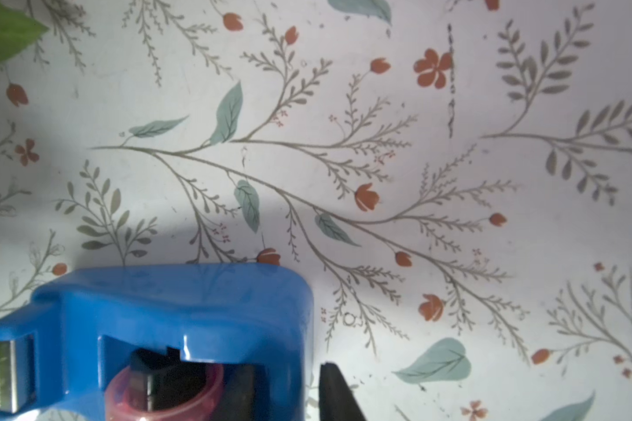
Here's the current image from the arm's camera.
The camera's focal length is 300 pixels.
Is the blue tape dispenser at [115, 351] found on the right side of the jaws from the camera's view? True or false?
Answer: false
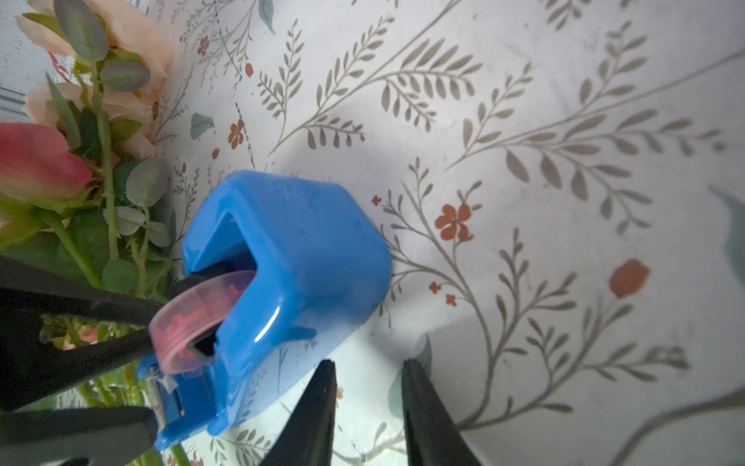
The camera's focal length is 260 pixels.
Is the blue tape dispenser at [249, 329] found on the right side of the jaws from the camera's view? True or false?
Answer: false
